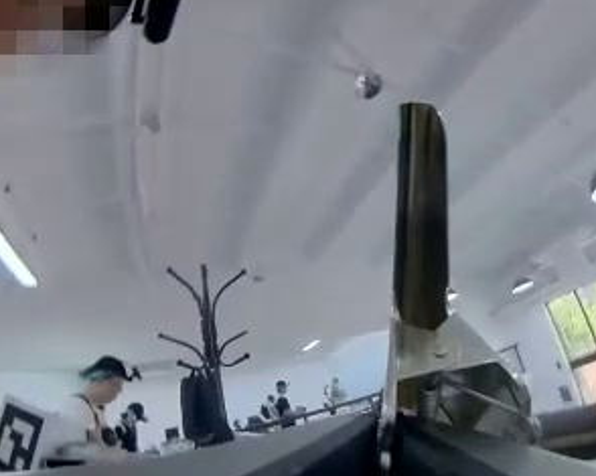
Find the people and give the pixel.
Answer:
(110, 398)

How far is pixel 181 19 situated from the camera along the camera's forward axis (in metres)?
2.040

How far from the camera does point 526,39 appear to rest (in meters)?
2.226

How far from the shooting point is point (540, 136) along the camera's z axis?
310.0cm

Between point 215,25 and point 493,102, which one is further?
point 493,102

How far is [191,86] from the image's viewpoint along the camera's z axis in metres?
2.580

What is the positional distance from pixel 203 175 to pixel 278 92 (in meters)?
1.231

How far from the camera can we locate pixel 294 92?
2788 millimetres

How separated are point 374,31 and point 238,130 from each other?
5.050ft

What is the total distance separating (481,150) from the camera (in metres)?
3.428

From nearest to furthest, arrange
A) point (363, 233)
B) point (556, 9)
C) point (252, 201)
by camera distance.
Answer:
1. point (556, 9)
2. point (252, 201)
3. point (363, 233)

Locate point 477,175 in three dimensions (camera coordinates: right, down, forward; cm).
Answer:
(242.6, -93.5, 376.3)

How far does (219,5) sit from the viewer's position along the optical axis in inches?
80.80

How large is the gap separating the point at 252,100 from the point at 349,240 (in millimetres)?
2721

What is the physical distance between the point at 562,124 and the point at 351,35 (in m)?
2.917

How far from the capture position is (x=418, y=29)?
7.587 feet

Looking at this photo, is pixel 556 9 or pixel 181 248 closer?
pixel 556 9

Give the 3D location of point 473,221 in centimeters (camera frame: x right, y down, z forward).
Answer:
(282.7, -31.6, 449.3)
